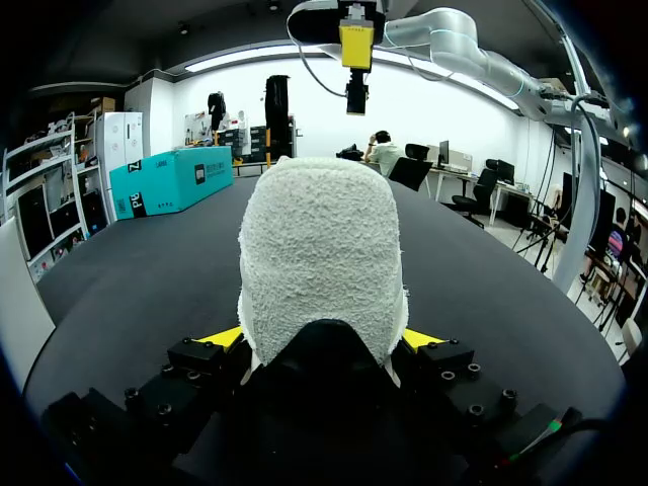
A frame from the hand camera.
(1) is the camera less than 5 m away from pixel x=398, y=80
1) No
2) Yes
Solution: 2
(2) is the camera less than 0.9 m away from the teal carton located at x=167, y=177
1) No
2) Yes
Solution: 2
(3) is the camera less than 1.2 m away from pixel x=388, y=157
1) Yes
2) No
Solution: 2
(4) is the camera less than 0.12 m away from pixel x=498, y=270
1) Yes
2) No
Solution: 2
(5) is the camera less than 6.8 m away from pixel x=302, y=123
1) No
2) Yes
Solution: 2
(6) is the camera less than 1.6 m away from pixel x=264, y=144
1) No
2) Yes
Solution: 1
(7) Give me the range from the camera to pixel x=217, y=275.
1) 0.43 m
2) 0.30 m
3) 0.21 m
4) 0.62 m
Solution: 3
